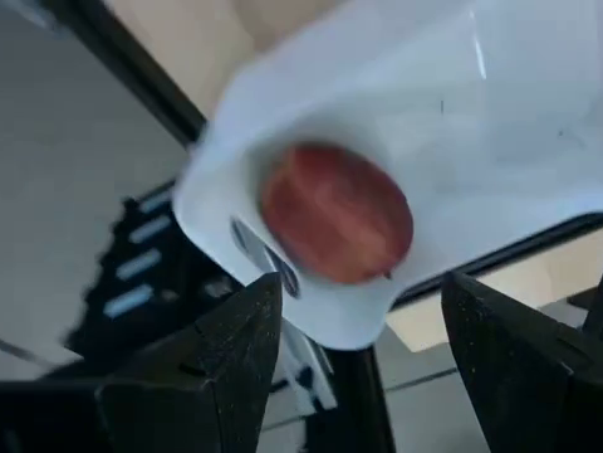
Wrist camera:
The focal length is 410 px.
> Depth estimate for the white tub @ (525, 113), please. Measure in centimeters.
Looks like 21.7cm.
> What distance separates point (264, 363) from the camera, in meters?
It's 0.086m away.
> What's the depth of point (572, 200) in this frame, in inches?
It's roughly 7.9in from the lens.
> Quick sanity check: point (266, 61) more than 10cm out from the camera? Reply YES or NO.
YES
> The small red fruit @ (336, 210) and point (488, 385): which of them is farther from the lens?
The small red fruit @ (336, 210).
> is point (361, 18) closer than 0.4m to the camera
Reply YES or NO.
YES
